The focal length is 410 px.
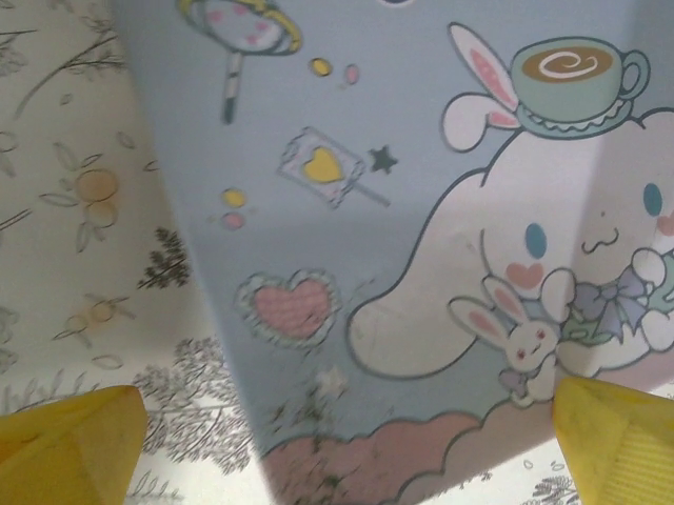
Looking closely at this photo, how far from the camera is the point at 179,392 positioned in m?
0.14

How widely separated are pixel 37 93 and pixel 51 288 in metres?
0.06

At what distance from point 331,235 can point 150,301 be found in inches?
3.46

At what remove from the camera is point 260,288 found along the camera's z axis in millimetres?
84

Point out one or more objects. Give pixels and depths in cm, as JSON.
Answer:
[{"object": "tin lid", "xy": [421, 210], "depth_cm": 8.9}]

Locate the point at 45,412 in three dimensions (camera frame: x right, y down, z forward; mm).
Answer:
(-51, 28, 72)

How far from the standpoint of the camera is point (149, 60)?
0.239ft

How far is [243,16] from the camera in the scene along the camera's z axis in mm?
74

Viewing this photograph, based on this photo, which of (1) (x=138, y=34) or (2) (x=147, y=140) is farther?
(2) (x=147, y=140)

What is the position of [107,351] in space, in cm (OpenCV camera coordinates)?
(-7.7, 3.4, 13.9)

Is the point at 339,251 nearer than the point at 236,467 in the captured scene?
Yes

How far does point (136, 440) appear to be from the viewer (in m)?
0.09

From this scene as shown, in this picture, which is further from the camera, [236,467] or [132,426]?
[236,467]

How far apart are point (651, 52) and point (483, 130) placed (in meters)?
0.05

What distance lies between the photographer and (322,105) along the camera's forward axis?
0.08 m

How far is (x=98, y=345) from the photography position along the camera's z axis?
5.46 inches

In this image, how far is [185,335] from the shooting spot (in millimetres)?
145

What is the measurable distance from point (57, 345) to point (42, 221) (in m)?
0.04
